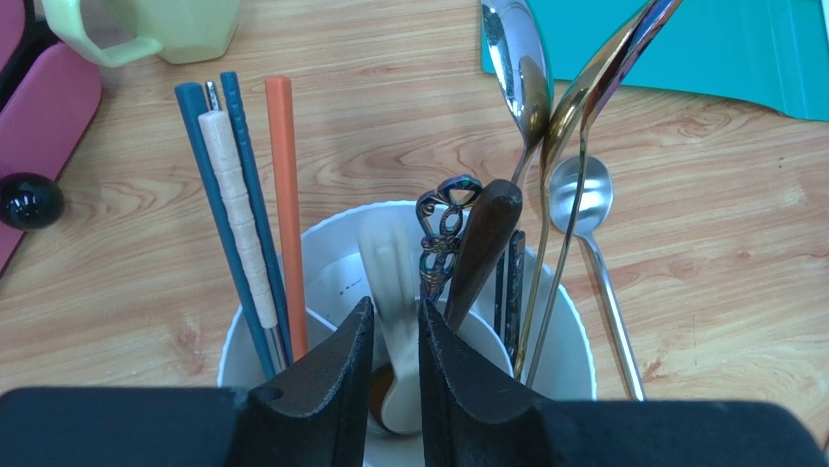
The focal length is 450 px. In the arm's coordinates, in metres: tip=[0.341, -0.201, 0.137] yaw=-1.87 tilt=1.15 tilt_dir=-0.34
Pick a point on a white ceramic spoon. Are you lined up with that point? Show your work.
White ceramic spoon: pixel (387, 273)
Where the gripper would land, going straight down: (395, 311)
Gap right in the image: about -0.003 m
Gap up in the image: about 0.011 m
Image right, in the arm's axes = (cos(yaw), sin(yaw)) = (cos(-1.87), sin(-1.87)) = (-0.295, -0.956)
Image up, in the arm's axes = (-sin(yaw), cos(yaw)) = (0.956, -0.295)
Move = gap right * image right + gap up * image up = -0.003 * (-0.295, -0.956) + 0.011 * (0.956, -0.295) = (0.011, 0.000) m
Goal = tip + move = (0.341, -0.201) + (0.011, 0.000) = (0.352, -0.201) m
Distance to move = sqrt(0.011^2 + 0.000^2) = 0.011 m
Lined up (within 0.02 m)? 0.011 < 0.02, so yes
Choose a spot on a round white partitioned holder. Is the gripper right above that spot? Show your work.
Round white partitioned holder: pixel (570, 338)
Where the gripper would land, going straight down: (395, 311)
Gap right in the image: about 0.078 m
Gap up in the image: about -0.004 m
Image right, in the arm's axes = (cos(yaw), sin(yaw)) = (cos(-1.87), sin(-1.87)) = (-0.295, -0.956)
Image up, in the arm's axes = (-sin(yaw), cos(yaw)) = (0.956, -0.295)
Move = gap right * image right + gap up * image up = 0.078 * (-0.295, -0.956) + (-0.004) * (0.956, -0.295) = (-0.027, -0.073) m
Goal = tip + move = (0.341, -0.201) + (-0.027, -0.073) = (0.314, -0.274) m
Distance to move = sqrt((-0.027)^2 + (-0.073)^2) = 0.078 m
Lined up (within 0.02 m)? 0.078 >= 0.02, so no
